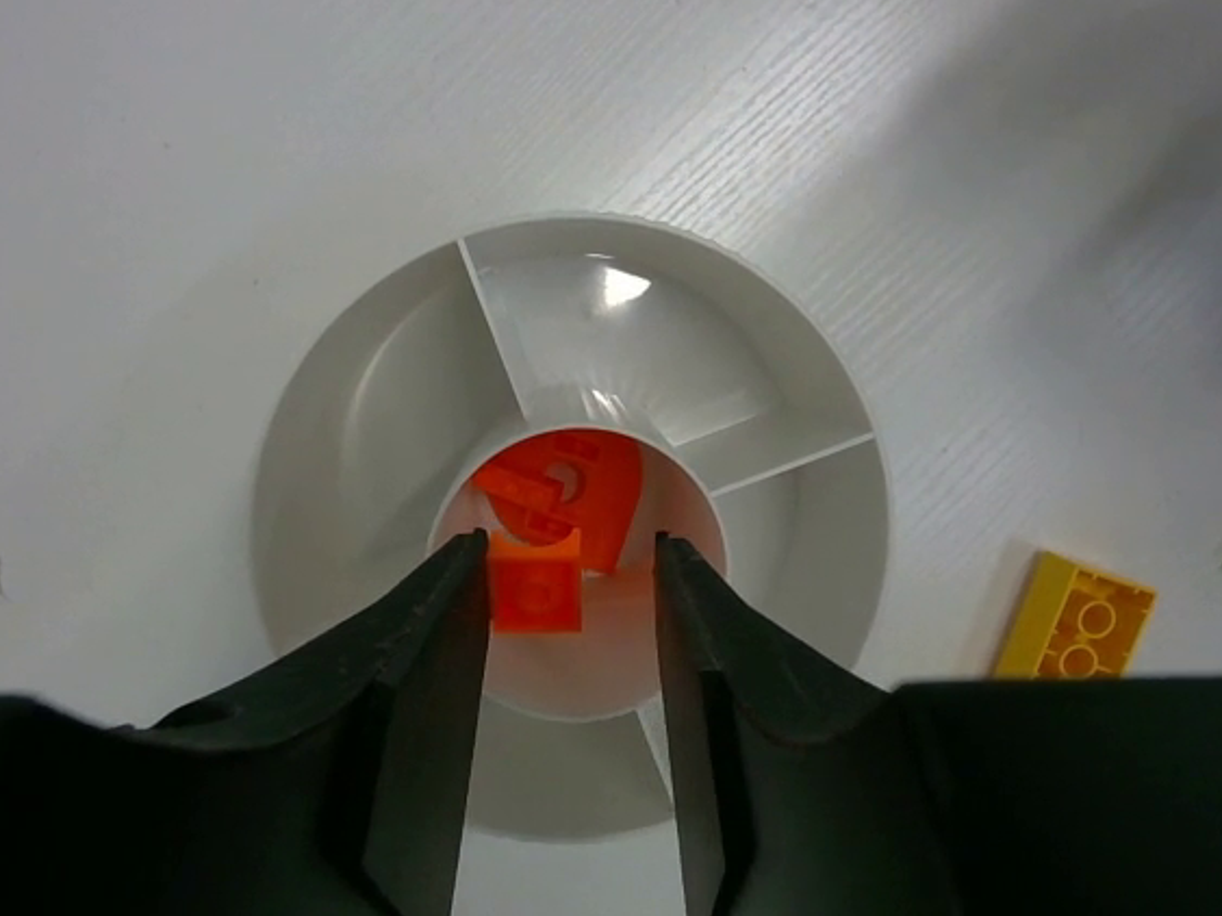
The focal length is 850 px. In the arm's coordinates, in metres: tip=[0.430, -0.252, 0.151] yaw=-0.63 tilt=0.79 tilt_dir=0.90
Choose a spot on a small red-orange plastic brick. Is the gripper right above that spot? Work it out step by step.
Small red-orange plastic brick: pixel (535, 578)
Where the gripper would land: (569, 541)
Gap right in the picture: about -0.006 m
Gap up in the picture: about -0.007 m
Picture right, in the arm's axes = (cos(yaw), sin(yaw)) = (cos(-0.63), sin(-0.63)) = (0.808, -0.589)
Picture up, in the arm's axes = (-sin(yaw), cos(yaw)) = (0.589, 0.808)
Move = gap right * picture right + gap up * picture up = -0.006 * (0.808, -0.589) + (-0.007) * (0.589, 0.808) = (-0.009, -0.002) m
Target = tip + move = (0.430, -0.252) + (-0.009, -0.002) = (0.421, -0.254) m
Length of the move = sqrt((-0.009)^2 + (-0.002)^2) = 0.009 m
Lined up (within 0.02 m)? 0.009 < 0.02, so yes
